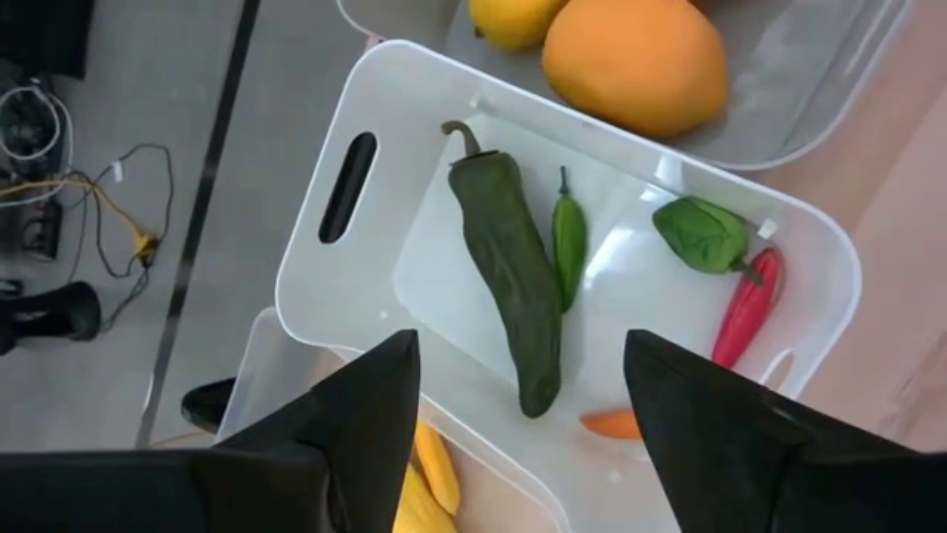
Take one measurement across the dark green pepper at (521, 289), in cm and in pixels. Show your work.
True size ≈ 14.1 cm
Edges: (467, 126), (556, 394)
Apparent size = √((556 - 467)² + (394 - 126)²) = 282 px
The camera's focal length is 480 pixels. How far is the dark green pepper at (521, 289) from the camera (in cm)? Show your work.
Distance from the camera = focal length × true size / apparent size = 480 × 14.1 / 282 = 24.0 cm
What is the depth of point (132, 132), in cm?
186.0
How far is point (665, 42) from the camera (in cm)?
17.5
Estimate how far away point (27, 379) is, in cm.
237.5
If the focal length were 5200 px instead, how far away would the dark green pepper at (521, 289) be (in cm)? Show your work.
Distance from the camera = focal length × true size / apparent size = 5200 × 14.1 / 282 = 260.0 cm
